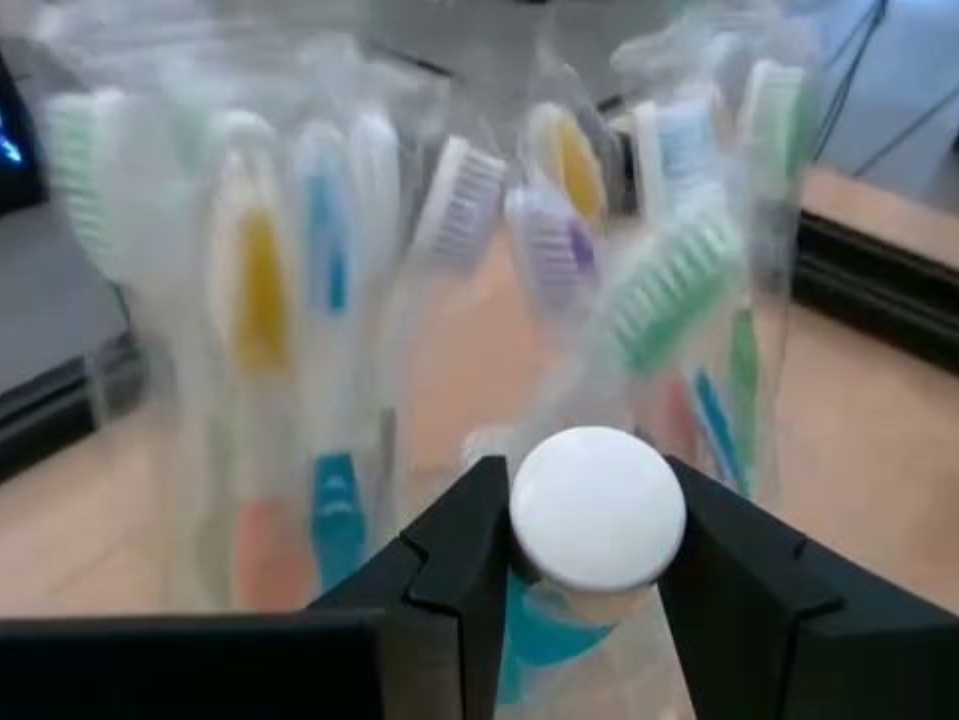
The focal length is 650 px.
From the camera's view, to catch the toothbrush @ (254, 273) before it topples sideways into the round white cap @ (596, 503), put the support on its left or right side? right
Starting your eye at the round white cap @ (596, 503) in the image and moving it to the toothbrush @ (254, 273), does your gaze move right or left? left
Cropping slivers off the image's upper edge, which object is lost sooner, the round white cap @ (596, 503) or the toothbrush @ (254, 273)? the toothbrush
